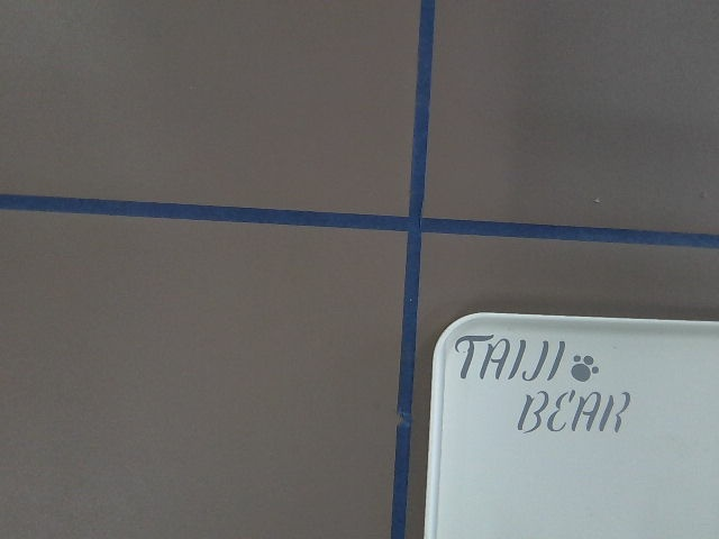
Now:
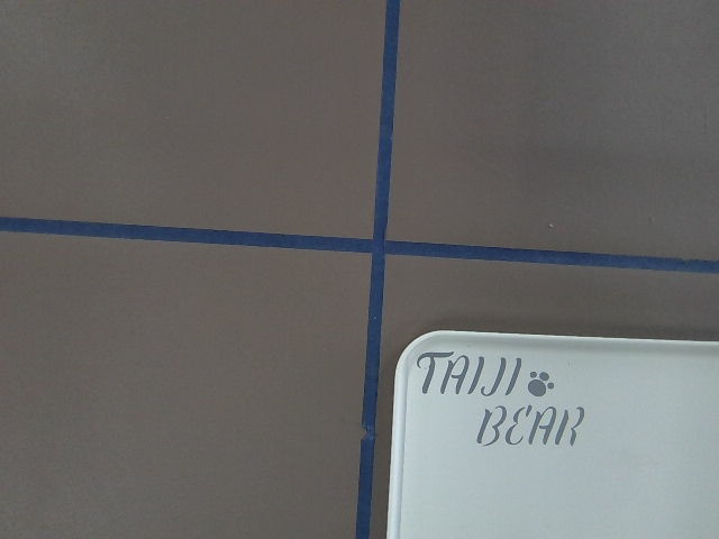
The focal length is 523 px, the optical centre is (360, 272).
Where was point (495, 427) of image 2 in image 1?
[537, 413]
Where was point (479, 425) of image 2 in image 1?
[520, 411]
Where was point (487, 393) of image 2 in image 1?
[528, 378]
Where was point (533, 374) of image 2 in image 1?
[576, 358]
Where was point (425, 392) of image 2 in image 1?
[463, 377]
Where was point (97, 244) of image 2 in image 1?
[118, 223]
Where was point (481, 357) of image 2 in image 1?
[522, 340]
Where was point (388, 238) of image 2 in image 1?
[424, 216]
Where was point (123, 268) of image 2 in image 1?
[146, 249]
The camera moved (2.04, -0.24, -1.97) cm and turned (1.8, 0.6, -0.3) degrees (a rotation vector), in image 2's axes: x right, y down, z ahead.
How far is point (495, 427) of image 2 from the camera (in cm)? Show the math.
In image 1: (537, 413)
Lens distortion: small
Without the rotation = (537, 413) rotated by (-1.8, -0.6, 0.3) degrees = (532, 431)
Shift in x = 532 - 495 = 37 px
Pixels from centre = 532 - 360 = 172 px
Depth = (focal length * move right - pixels from centre * move ahead) / shift = (523 * 2.04 - 172 * (-1.97)) / 37 = (1066.92 - (-338.84)) / 37 = 1405.76 / 37 = 38.0 cm
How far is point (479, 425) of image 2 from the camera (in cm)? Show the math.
In image 1: (520, 411)
Lens distortion: small
Without the rotation = (520, 411) rotated by (-1.8, -0.6, 0.3) degrees = (515, 429)
Shift in x = 515 - 479 = 36 px
Pixels from centre = 515 - 360 = 155 px
Depth = (focal length * move right - pixels from centre * move ahead) / shift = (523 * 2.04 - 155 * (-1.97)) / 36 = (1066.92 - (-305.35)) / 36 = 1372.27 / 36 = 38.1 cm
